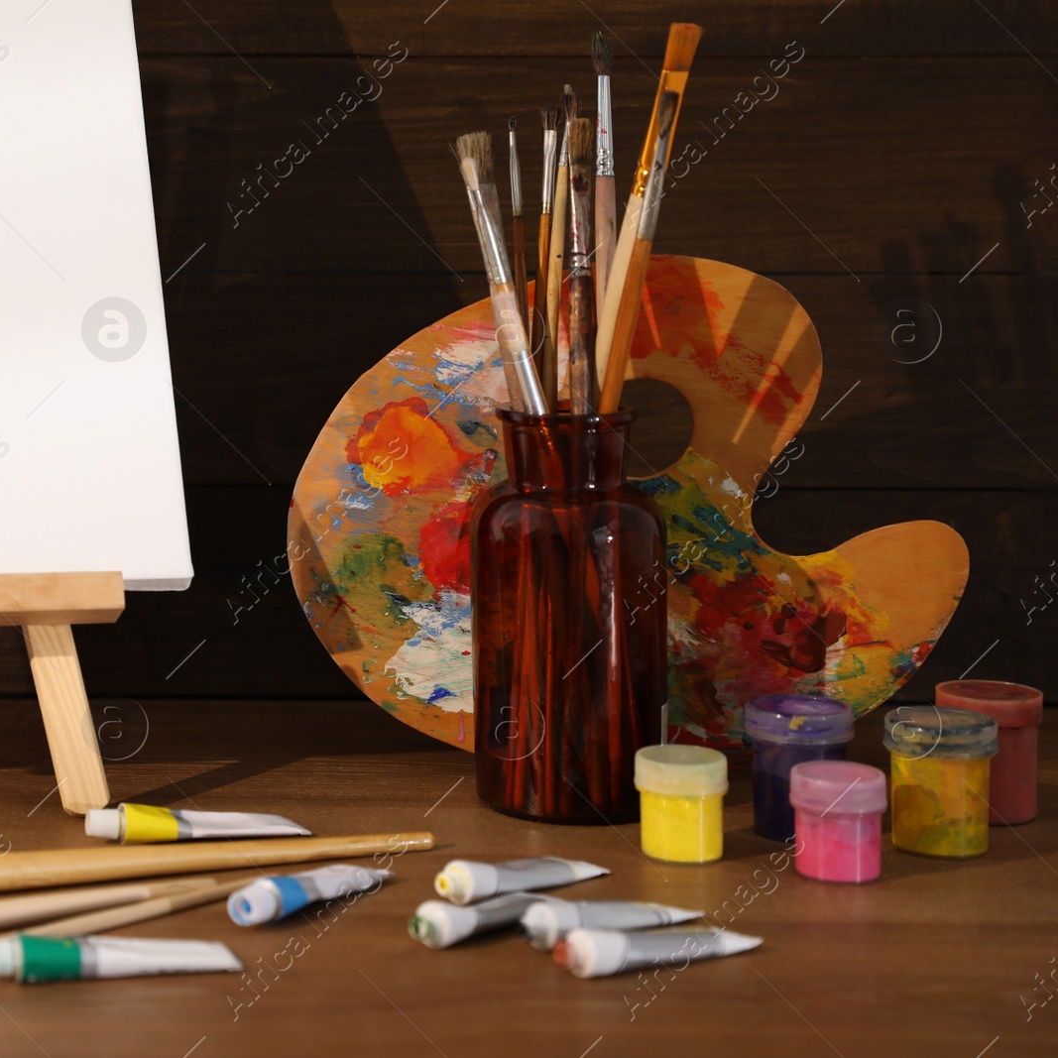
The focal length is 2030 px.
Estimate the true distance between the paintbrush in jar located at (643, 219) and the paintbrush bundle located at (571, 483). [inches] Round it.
3 inches
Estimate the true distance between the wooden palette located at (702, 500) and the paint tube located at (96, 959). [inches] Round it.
11 inches
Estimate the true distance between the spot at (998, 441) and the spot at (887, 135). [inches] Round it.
5 inches
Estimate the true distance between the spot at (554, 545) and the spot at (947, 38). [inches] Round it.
12 inches
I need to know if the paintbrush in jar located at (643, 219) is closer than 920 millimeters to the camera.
Yes
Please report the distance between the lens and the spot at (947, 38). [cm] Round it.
80 centimeters
